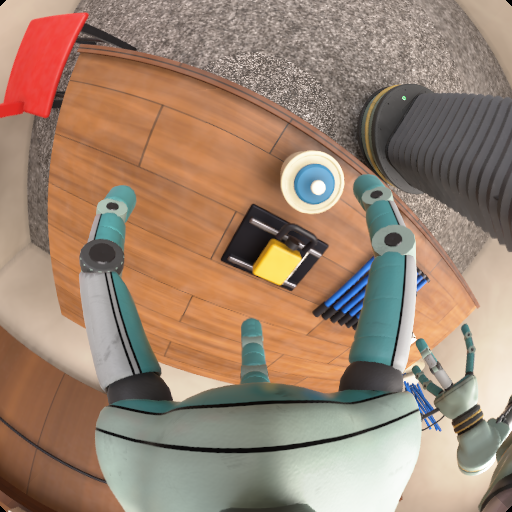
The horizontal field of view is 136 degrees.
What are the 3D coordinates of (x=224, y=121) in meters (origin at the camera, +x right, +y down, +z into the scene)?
(-0.051, -0.217, 0.298)

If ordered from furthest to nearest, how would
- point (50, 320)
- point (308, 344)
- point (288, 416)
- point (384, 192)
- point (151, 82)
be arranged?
point (50, 320), point (308, 344), point (151, 82), point (384, 192), point (288, 416)

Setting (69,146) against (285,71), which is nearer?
(69,146)

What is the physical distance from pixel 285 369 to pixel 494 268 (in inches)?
85.30

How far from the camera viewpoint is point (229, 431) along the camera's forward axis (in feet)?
0.07

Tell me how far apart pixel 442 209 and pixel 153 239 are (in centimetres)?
172.8

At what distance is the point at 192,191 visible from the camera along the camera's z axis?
1.190 feet

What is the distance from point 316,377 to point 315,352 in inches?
8.76

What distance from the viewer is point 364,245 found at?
42.9cm

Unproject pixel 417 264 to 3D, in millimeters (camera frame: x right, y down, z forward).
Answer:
(431, 23, 462)

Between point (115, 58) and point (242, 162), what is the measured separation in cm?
32.7

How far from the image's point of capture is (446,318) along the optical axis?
0.62 metres

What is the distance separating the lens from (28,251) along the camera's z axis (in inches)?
43.98

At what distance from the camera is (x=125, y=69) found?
22.4 centimetres

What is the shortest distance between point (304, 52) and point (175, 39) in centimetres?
63.2

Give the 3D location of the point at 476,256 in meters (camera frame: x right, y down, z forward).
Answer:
(2.196, 0.005, 1.338)

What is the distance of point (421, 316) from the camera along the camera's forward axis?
59.2 cm

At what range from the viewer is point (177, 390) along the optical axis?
3.838 feet

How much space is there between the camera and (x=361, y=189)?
10.1cm

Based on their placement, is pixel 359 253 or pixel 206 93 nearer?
pixel 206 93

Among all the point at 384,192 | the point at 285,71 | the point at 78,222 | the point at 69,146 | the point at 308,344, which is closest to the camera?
the point at 384,192

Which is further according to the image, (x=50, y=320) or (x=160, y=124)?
(x=50, y=320)

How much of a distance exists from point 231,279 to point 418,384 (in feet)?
6.61
